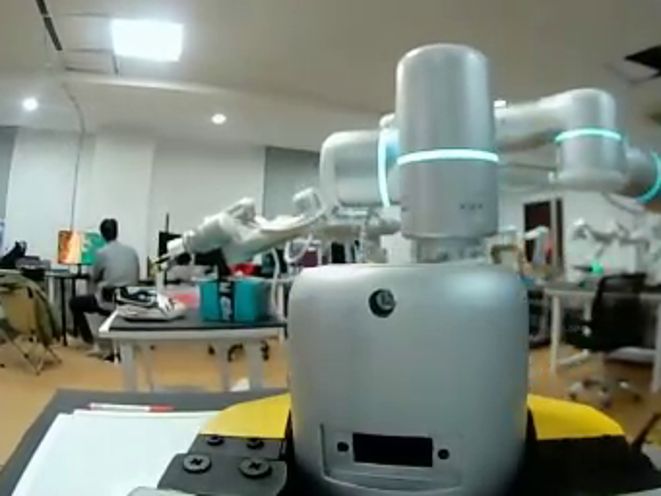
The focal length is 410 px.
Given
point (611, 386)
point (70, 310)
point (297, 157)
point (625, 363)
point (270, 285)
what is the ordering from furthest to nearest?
point (297, 157) > point (70, 310) > point (625, 363) > point (611, 386) > point (270, 285)

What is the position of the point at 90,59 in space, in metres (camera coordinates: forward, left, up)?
(2.957, 2.267, 1.594)

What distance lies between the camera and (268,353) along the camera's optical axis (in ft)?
13.90

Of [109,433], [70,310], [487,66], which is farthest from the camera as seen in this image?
[70,310]

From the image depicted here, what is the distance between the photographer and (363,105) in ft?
13.40

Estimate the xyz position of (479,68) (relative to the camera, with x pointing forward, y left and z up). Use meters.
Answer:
(0.347, -0.137, 0.173)

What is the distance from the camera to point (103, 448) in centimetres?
41.3

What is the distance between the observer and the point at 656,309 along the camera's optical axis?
2334mm

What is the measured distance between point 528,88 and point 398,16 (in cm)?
159.2

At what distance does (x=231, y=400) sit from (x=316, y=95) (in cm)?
372.2

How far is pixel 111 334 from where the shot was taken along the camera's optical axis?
4.174ft

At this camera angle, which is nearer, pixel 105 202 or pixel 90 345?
pixel 90 345

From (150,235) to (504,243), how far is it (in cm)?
415.6

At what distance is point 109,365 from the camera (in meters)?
3.23

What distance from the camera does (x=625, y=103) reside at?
122.59 inches

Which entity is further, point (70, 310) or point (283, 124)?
point (283, 124)

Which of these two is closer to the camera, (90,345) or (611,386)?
(611,386)

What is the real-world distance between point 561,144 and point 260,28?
268.8 cm

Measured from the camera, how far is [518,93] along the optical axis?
339.1cm

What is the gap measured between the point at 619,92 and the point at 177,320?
394.4 cm

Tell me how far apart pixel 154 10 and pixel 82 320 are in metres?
2.96

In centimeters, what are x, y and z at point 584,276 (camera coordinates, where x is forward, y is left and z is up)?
(312.2, -221.5, -28.0)

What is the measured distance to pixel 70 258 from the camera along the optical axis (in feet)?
12.94
